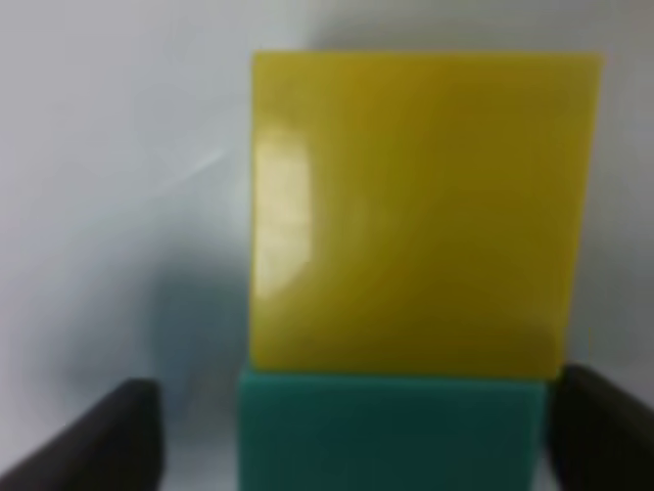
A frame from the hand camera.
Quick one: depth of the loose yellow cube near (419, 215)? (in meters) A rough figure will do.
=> 0.09 m
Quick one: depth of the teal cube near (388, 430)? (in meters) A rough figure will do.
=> 0.10 m
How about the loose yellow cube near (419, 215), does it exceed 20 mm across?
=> yes
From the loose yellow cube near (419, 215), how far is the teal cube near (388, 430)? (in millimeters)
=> 34 mm
